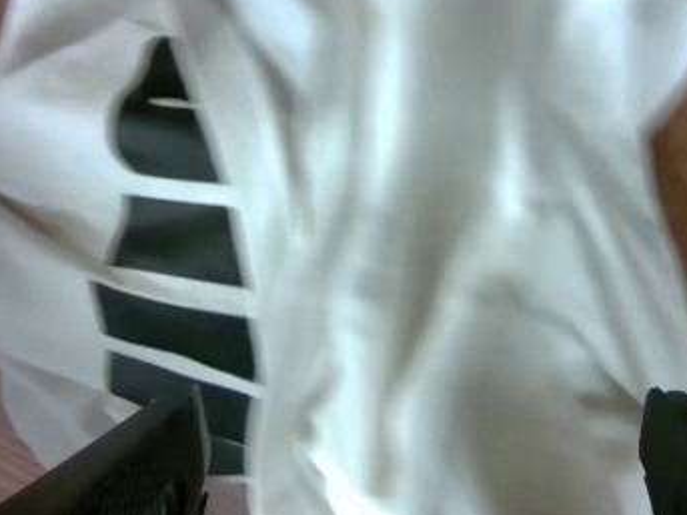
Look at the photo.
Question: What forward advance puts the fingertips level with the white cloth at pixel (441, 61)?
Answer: 85 mm along the approach axis.

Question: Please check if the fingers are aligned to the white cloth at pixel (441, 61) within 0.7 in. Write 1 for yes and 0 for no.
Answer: 0

